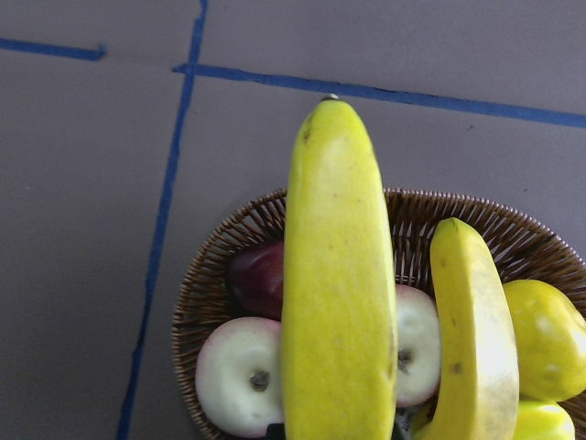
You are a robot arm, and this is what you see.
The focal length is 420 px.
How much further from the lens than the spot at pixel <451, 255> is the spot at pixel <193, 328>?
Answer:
5.8 centimetres
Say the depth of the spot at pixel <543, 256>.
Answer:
30.0 centimetres
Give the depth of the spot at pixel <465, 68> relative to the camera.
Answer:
34.6 centimetres
